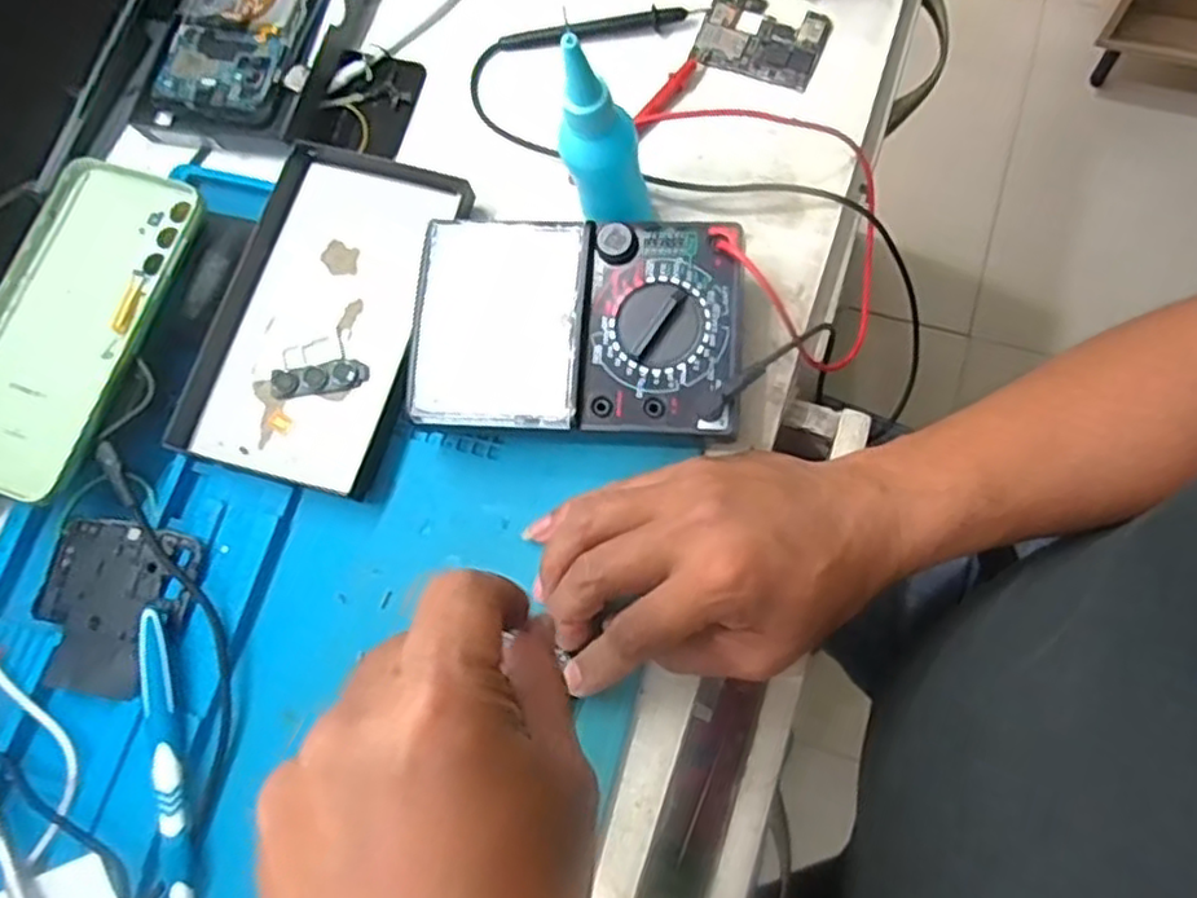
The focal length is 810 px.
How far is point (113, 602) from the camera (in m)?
0.37
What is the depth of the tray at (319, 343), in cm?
40.6
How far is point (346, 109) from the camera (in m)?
0.45
